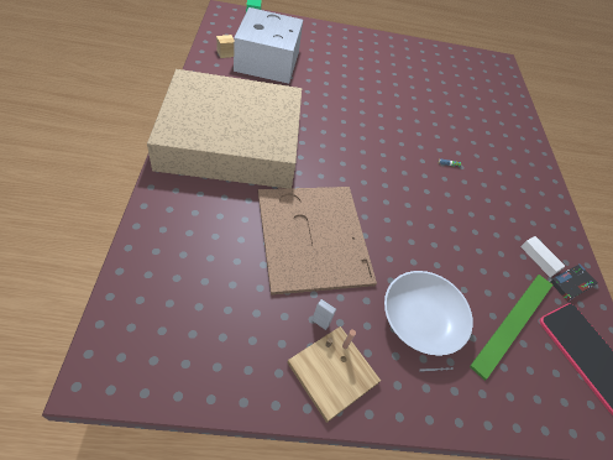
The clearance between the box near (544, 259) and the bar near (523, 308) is 15 mm.
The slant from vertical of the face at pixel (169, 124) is 90°.
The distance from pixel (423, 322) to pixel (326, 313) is 160 mm.
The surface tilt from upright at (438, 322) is 89°.
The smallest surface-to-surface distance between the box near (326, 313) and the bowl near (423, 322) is 76 mm.
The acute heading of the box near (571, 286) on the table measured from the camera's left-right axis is 28°.
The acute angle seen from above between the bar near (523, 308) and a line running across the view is 45°.
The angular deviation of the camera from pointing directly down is 36°.
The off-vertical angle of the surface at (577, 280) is 90°.
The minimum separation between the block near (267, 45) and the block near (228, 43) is 10 mm.
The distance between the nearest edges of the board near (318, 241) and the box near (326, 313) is 39 mm.
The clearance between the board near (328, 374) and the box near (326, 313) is 9 mm.
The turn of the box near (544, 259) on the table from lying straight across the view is 59°.
